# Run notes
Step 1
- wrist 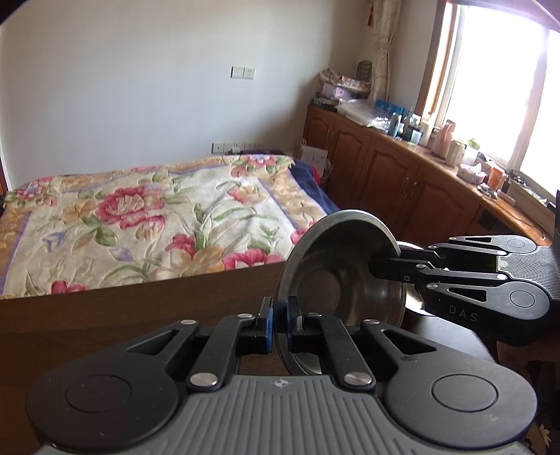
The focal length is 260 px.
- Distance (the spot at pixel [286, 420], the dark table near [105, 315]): 10 inches.
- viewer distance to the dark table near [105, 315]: 9 inches.
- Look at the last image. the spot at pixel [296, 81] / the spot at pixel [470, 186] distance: 57 inches.
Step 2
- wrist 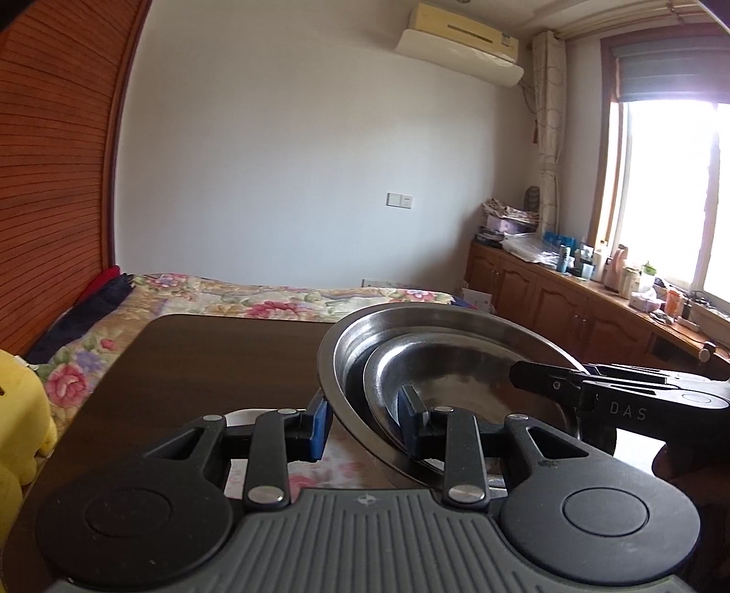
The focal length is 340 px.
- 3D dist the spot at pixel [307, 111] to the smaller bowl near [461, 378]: 82 inches.
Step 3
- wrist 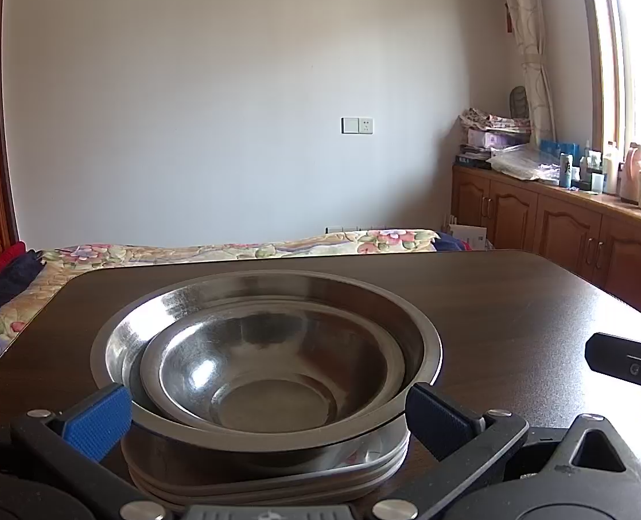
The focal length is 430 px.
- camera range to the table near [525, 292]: 19 inches.
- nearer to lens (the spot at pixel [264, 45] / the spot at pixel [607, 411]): The spot at pixel [607, 411].
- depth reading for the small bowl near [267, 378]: 10 inches.
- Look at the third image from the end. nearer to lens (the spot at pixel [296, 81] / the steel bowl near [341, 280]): The steel bowl near [341, 280].
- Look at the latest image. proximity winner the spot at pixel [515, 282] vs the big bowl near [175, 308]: The big bowl near [175, 308].
